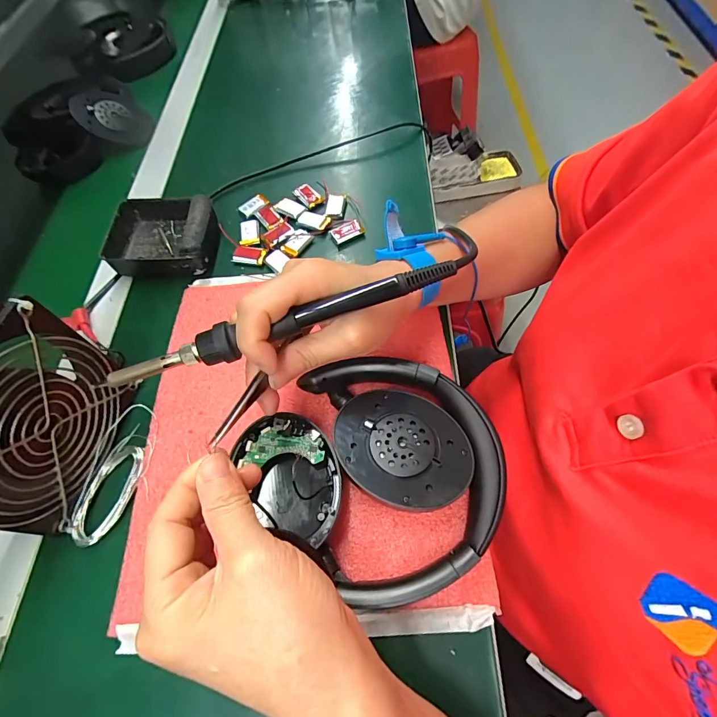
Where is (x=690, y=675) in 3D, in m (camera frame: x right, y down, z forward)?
(0.130, 0.124, 0.155)

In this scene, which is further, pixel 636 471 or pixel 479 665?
pixel 479 665

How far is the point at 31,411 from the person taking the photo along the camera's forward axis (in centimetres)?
23.7

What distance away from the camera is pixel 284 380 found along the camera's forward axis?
23.5 centimetres

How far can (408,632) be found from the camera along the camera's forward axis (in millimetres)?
234

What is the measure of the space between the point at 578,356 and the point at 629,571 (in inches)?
4.48

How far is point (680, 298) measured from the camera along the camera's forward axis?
0.603 feet

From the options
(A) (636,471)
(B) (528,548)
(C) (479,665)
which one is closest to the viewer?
(A) (636,471)

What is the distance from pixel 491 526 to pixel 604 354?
0.115m

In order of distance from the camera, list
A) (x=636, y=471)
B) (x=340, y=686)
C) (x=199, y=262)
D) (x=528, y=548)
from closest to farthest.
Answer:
(x=340, y=686), (x=636, y=471), (x=528, y=548), (x=199, y=262)

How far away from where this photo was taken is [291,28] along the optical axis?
75.2cm

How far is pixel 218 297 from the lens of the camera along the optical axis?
1.171 feet

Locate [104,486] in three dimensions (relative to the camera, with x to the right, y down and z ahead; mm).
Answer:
(-182, 91, 283)

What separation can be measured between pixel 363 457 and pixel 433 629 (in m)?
0.108

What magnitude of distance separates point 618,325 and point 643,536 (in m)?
0.106

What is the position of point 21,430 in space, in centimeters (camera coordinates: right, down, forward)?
(-19.8, 4.3, 23.3)

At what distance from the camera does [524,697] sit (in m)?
0.397

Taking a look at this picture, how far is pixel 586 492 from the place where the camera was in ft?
0.684

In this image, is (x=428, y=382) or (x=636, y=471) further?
(x=428, y=382)

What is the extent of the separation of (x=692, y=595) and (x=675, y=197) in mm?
184

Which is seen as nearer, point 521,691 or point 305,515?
point 305,515

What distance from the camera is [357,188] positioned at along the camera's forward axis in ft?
1.485
